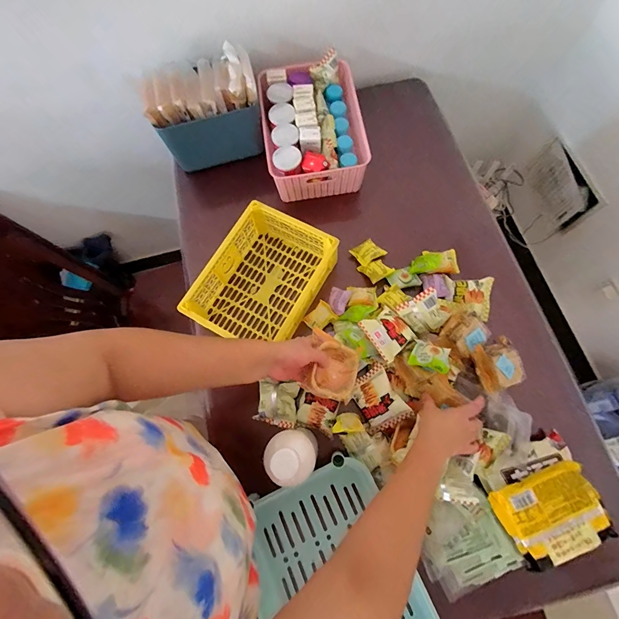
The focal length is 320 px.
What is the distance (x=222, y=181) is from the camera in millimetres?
934

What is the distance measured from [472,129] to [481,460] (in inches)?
46.57

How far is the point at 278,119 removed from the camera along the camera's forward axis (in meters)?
0.769

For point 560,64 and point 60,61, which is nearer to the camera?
point 60,61

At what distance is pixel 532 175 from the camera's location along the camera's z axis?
122.8 centimetres

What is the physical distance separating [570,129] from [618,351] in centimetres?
76.3

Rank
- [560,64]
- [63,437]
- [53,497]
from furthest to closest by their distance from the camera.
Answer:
[560,64] → [63,437] → [53,497]

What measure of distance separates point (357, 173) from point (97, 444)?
0.717 metres

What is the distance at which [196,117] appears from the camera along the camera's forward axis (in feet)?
2.402

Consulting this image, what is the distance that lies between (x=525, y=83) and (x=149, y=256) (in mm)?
1590

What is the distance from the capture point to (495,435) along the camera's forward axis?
583 mm

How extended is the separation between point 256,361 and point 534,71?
1.300m

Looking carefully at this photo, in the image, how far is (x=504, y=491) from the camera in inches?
21.92

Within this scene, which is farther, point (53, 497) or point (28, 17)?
point (28, 17)

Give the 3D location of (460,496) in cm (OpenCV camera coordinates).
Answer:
(25.4, 31.5, 54.4)

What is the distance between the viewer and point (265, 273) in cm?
77.4

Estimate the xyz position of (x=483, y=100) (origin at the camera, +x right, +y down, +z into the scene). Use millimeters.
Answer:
(615, -737, 1143)

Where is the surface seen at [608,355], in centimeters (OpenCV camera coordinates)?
(103.2, 15.8, 111.6)

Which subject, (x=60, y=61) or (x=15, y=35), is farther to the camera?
(x=60, y=61)

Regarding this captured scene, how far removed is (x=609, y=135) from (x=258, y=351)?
131.7 centimetres

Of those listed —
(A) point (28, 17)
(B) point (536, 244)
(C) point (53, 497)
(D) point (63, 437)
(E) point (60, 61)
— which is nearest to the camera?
(C) point (53, 497)

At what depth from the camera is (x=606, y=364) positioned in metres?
1.127

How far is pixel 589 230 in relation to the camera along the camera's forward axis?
112.7cm
